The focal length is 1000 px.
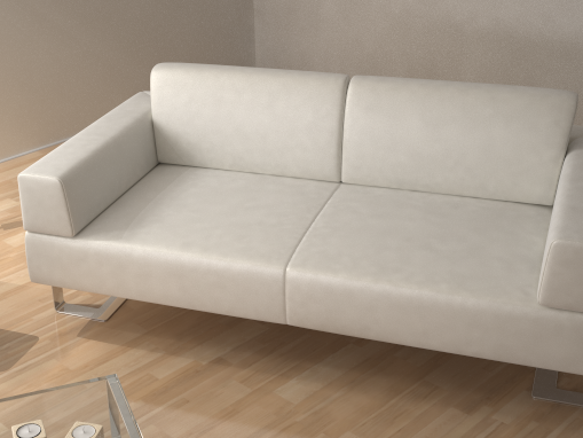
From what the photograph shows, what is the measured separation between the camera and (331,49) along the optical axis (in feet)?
17.7

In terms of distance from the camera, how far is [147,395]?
3.02 m

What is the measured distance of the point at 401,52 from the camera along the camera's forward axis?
5.09 m

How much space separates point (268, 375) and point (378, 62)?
2.52 meters

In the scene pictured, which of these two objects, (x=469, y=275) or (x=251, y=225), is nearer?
(x=469, y=275)

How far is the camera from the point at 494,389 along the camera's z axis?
9.99 feet

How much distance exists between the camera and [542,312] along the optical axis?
2.73 meters

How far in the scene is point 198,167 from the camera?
3582 millimetres

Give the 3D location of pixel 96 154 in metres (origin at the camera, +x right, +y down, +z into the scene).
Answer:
(-0.64, -0.21, 3.25)

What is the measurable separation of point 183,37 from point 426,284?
2.95 m

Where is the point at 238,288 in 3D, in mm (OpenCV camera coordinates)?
(-157, 202, 2993)

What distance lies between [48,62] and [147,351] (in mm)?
2065

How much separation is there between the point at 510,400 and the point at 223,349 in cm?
88

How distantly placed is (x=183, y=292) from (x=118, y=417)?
628 millimetres

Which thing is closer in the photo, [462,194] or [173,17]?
[462,194]

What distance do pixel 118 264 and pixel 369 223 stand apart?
784 millimetres

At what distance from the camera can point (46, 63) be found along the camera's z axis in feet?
15.6

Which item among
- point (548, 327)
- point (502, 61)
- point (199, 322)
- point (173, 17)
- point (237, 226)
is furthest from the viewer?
point (173, 17)

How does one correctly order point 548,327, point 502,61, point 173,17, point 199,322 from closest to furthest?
point 548,327 → point 199,322 → point 502,61 → point 173,17

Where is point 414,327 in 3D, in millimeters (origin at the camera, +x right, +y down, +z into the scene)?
(336, 296, 2860)

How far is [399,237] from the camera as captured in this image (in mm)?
3040

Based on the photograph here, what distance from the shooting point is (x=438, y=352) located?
127 inches

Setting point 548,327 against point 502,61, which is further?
point 502,61
